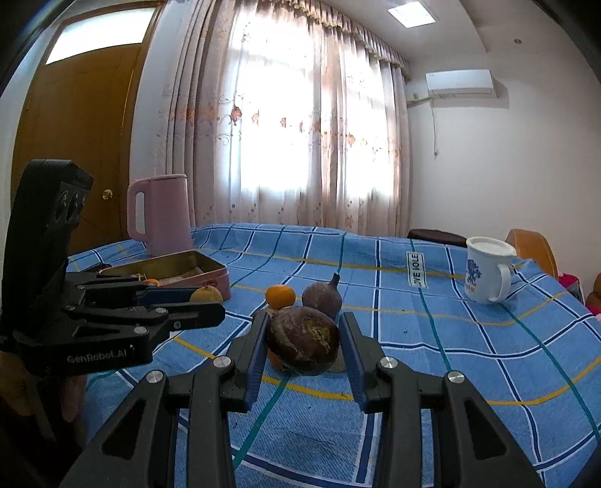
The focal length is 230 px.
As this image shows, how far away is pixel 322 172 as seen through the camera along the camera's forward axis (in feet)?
4.975

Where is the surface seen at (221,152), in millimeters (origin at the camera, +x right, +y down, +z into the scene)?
(-454, -590, 1124)

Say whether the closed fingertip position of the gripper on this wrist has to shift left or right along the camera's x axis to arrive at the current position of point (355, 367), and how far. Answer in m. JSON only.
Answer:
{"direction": "right", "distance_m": 0.019}

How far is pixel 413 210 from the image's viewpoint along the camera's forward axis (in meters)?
2.379

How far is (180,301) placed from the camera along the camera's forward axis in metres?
0.157

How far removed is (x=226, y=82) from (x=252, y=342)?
1.480m

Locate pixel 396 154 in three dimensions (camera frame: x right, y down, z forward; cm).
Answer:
(95.9, -107.5, 205.8)

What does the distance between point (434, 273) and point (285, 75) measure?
5.083ft

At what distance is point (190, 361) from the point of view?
189 mm

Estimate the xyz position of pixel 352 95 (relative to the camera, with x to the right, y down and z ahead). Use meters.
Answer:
(0.413, -1.375, 1.556)

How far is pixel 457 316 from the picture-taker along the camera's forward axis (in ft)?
0.868

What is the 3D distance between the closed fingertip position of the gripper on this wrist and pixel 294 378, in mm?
88

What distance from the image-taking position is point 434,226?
7.278 ft

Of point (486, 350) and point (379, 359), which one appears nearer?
point (379, 359)

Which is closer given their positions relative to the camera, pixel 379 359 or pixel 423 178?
pixel 379 359

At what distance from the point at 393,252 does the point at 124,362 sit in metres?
0.457

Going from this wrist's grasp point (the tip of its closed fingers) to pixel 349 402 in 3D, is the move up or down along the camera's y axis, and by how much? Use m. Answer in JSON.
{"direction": "down", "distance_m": 0.076}

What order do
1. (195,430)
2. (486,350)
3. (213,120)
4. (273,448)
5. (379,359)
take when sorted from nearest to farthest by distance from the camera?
(195,430), (379,359), (273,448), (486,350), (213,120)

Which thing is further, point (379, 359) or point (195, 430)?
point (379, 359)

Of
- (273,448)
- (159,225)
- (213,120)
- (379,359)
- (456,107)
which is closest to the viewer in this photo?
(379,359)

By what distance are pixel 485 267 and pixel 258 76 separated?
5.049ft

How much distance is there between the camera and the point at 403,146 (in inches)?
82.51

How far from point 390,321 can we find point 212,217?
113.8 cm

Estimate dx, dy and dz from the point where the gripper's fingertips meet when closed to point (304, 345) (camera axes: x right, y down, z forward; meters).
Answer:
(0.000, 0.002, -0.031)

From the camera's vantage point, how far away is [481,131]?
1.547 meters

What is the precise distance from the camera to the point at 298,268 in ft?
1.486

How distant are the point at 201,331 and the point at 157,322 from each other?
0.148 metres
